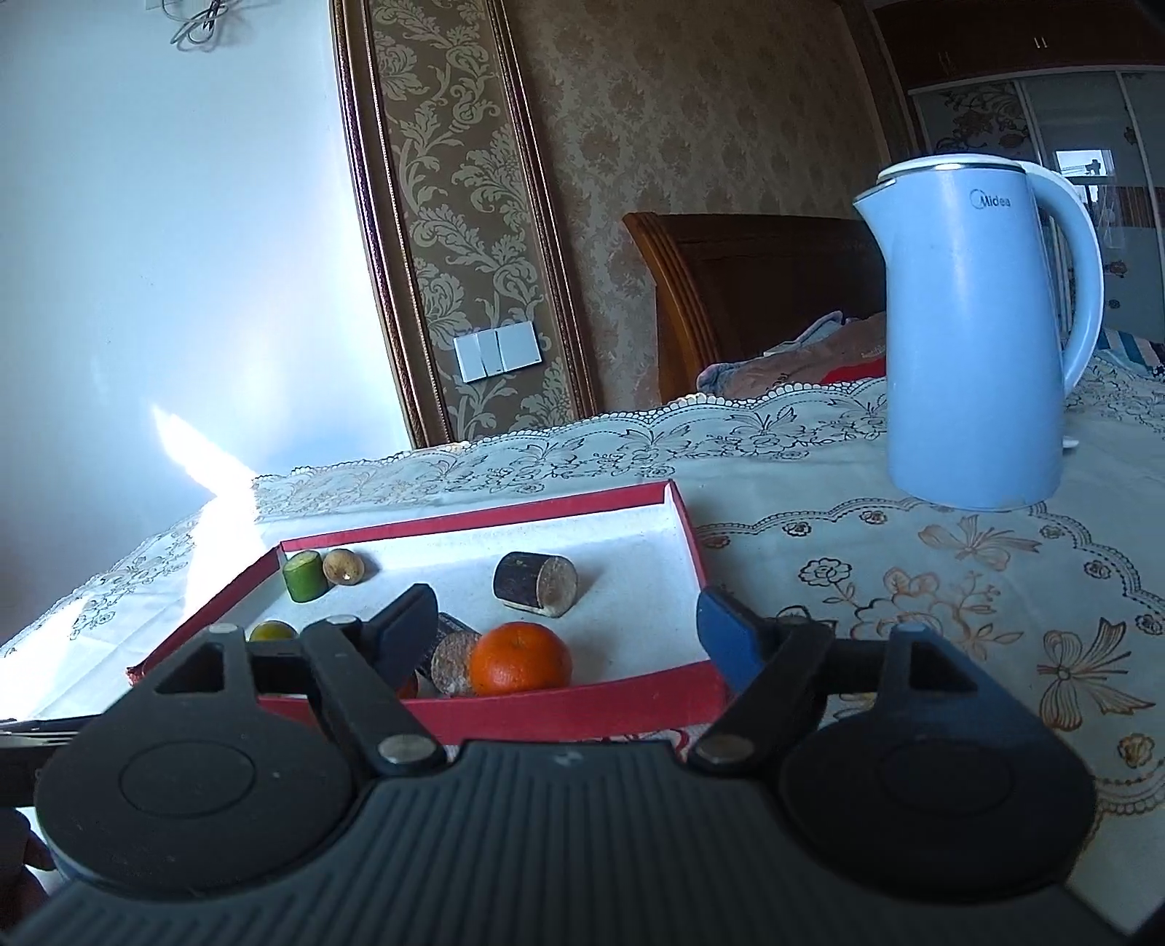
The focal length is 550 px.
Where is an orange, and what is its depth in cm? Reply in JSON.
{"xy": [519, 655], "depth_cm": 20.8}
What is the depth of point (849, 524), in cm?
30.5
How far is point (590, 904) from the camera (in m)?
0.035
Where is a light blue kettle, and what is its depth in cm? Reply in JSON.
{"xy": [981, 375], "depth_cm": 26.2}
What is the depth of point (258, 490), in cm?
73.9
